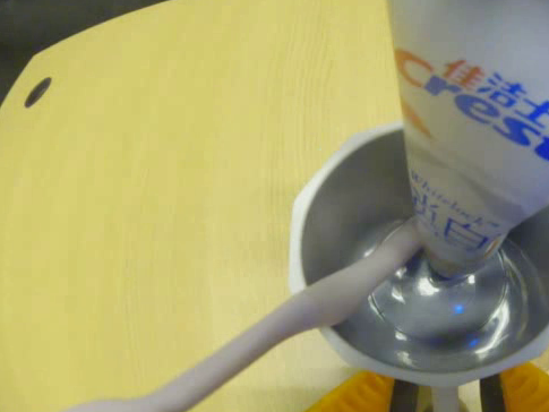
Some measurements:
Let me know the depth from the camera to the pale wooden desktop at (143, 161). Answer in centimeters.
It's roughly 34.8 centimeters from the lens.
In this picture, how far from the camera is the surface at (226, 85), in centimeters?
The surface at (226, 85) sits about 36.4 centimeters away.
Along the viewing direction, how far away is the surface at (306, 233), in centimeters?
The camera is 11.5 centimeters from the surface at (306, 233).
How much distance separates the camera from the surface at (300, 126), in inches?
Close to 12.4 inches.
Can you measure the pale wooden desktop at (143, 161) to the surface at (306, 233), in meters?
Just about 0.281 meters.
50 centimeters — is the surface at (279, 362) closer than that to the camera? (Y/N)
Y.
